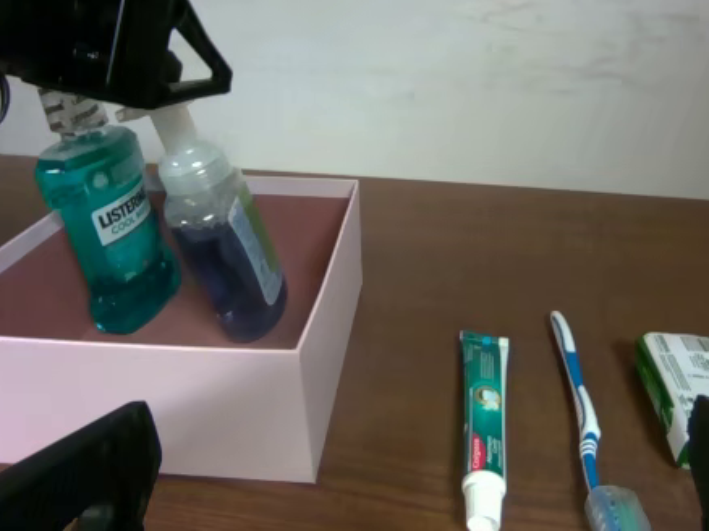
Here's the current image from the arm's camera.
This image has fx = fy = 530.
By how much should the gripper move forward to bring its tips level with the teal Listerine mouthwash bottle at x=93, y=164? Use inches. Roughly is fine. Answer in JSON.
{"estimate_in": 9}

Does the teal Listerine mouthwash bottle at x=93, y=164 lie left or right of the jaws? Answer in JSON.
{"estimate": "left"}

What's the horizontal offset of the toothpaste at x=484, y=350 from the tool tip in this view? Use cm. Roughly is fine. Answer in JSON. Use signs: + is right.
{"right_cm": 5}

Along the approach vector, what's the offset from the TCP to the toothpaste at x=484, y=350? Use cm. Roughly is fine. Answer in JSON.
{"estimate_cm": 21}

